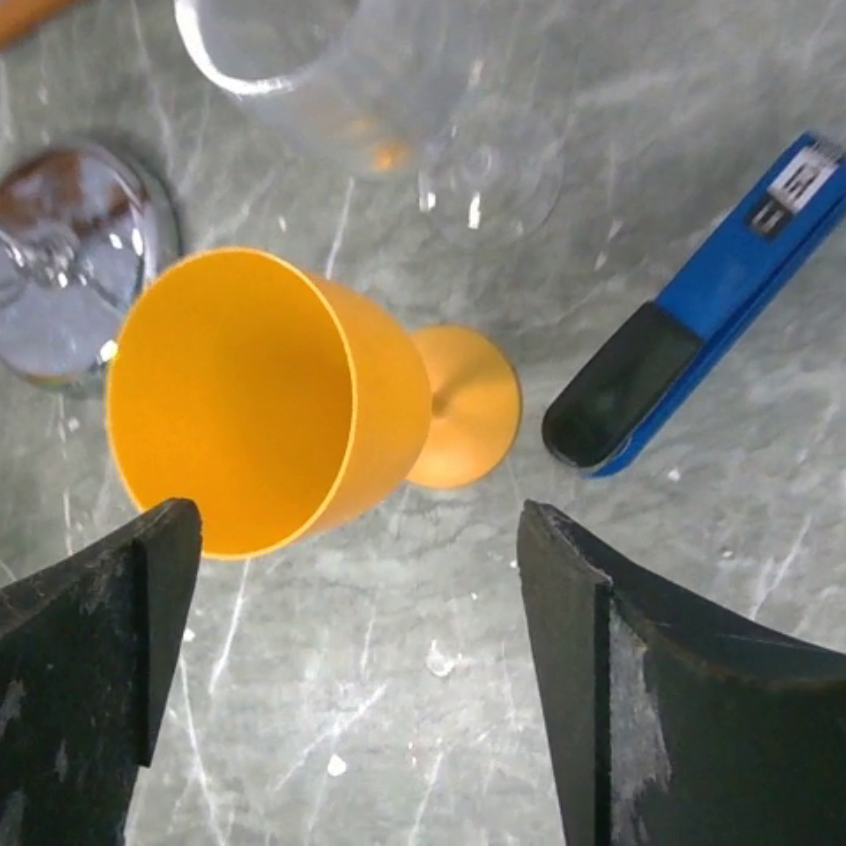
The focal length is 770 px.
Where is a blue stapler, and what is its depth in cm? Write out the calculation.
Pixel: (630, 388)
Opposite edges: (565, 463), (837, 149)
Size in the image = sqrt((837 - 565)^2 + (463 - 149)^2) = 415 px
Actual size ≈ 14.2 cm
Depth = focal length * actual size / size in the image = 770 * 14.2 / 415 = 26.3 cm
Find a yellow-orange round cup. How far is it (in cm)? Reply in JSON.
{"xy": [272, 400], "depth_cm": 26.9}
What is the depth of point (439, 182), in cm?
35.3
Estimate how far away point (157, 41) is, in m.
0.421
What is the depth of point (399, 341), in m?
0.242
